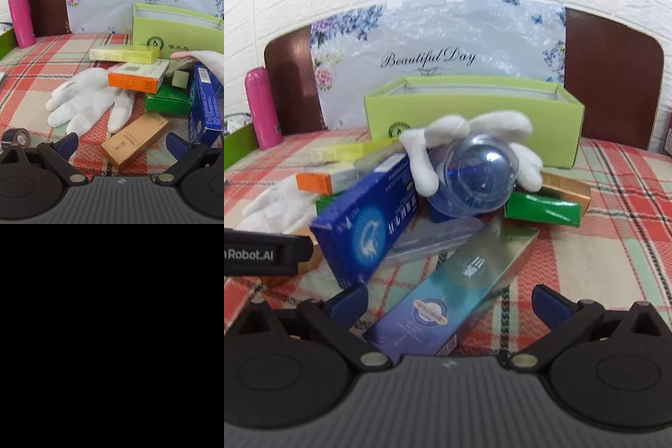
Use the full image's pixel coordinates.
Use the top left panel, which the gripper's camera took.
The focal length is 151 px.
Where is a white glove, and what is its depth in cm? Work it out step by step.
Pixel: (87, 102)
Edges: (45, 105), (135, 97)
Size in pixels = √((135 − 45)² + (105 − 97)²) = 90 px
Actual size ≈ 13.2 cm
Depth = focal length × actual size ÷ size in pixels = 151 × 13.2 ÷ 90 = 22.1 cm
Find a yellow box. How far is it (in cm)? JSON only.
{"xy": [123, 54], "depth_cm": 24.6}
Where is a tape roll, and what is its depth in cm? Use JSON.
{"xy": [16, 139], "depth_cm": 14.2}
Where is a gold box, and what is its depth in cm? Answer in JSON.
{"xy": [133, 140], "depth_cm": 15.6}
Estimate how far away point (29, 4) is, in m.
0.336
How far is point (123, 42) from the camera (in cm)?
36.7
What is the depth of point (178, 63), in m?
0.217
